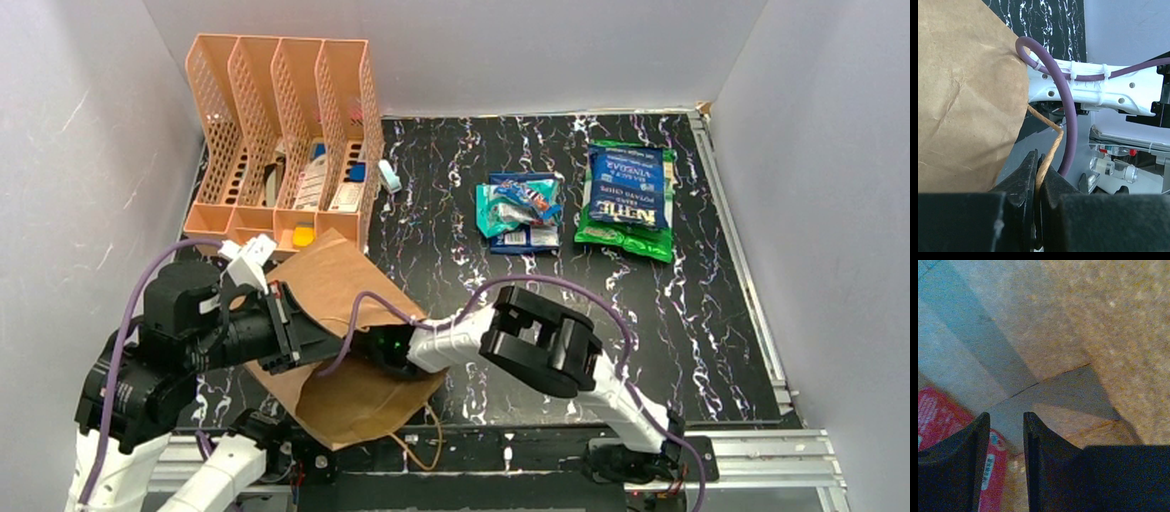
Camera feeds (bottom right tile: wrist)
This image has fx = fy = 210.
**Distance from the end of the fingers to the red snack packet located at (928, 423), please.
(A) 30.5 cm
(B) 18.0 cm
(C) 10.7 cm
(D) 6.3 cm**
(D) 6.3 cm

